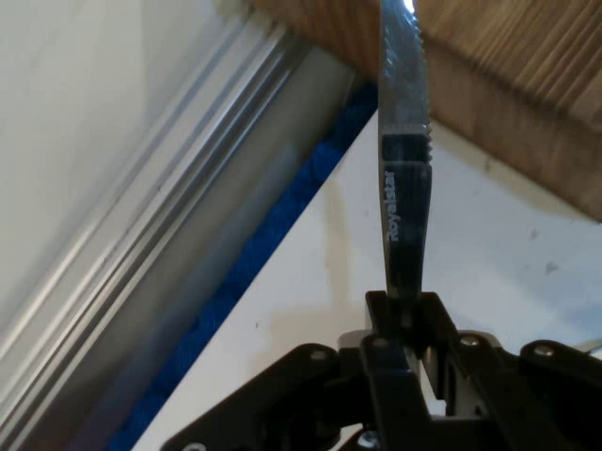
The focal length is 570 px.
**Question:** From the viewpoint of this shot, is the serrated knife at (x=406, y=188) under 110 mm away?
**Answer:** No

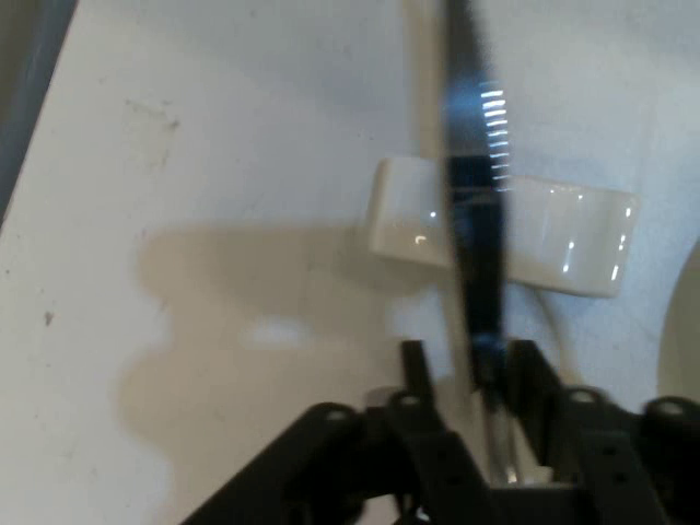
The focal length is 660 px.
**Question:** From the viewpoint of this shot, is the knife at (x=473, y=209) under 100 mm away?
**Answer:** No

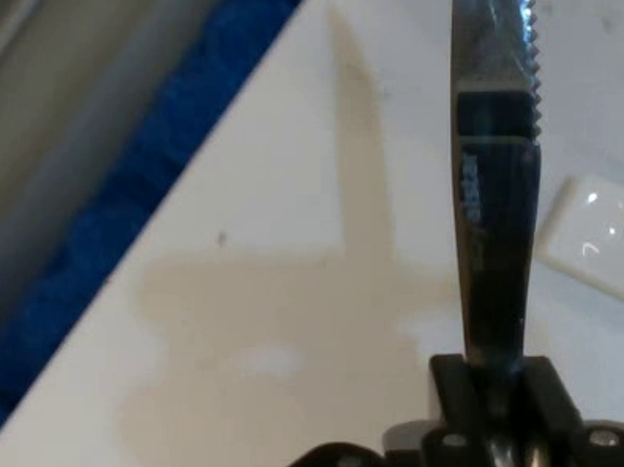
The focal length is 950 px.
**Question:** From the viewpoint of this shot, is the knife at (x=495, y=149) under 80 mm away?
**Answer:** No

